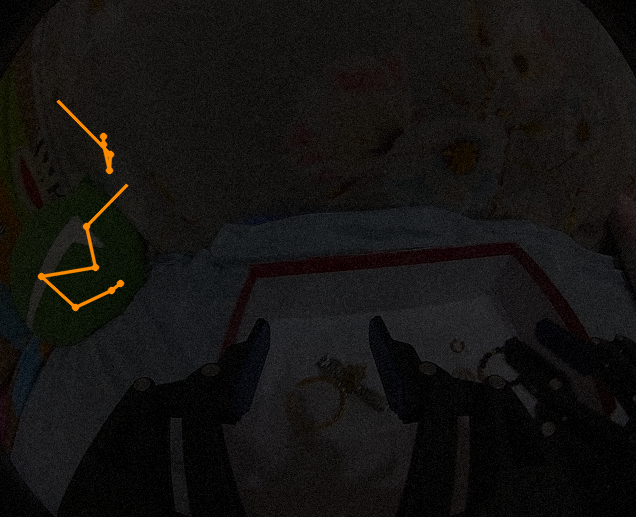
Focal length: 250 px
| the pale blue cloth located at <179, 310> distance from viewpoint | 30.9 cm |
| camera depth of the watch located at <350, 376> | 22.4 cm |
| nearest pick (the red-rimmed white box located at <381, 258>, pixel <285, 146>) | the red-rimmed white box located at <381, 258> |
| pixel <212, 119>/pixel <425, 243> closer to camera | pixel <212, 119> |
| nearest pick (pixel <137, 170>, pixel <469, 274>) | pixel <469, 274> |
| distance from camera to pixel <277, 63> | 22.1 cm |
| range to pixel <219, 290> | 34.2 cm |
